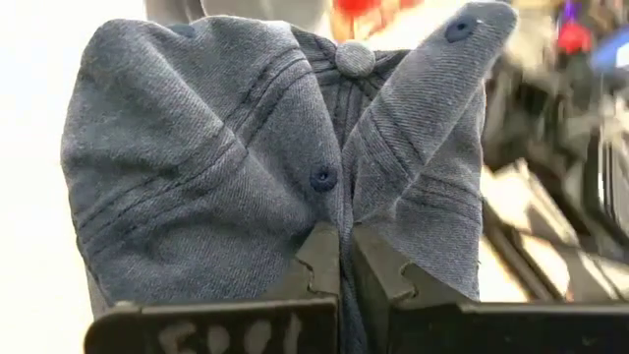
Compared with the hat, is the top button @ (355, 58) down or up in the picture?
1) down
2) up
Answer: 2) up
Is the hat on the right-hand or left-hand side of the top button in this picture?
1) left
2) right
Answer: 1) left
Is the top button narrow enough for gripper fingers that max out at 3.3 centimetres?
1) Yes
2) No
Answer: 1) Yes
